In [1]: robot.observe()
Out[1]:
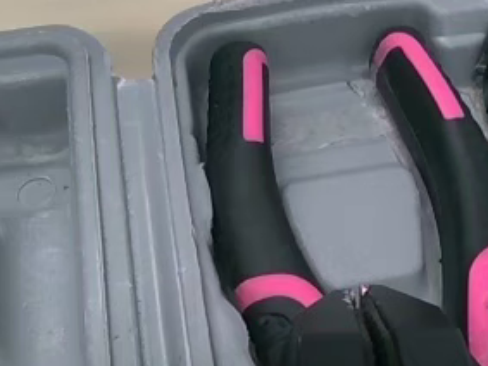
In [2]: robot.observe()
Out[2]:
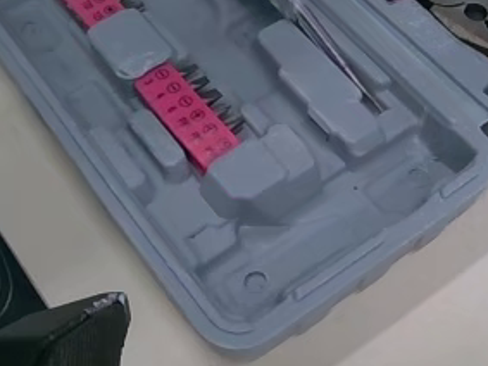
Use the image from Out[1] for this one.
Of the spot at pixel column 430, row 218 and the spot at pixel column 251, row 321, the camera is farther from the spot at pixel column 430, row 218.
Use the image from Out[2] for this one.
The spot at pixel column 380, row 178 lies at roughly 239 millimetres from the camera.
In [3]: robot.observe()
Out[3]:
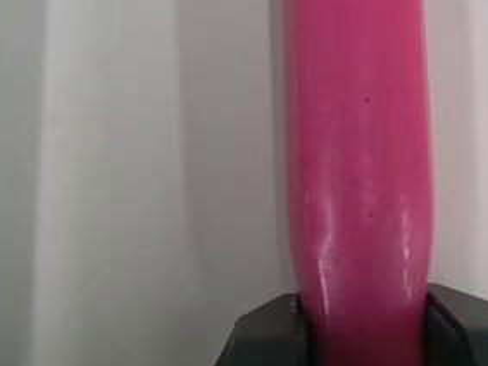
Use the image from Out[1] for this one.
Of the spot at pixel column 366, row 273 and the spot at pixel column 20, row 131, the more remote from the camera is the spot at pixel column 20, row 131.
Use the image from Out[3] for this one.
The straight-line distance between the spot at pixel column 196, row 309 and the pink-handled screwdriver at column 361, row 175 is 32 millimetres.
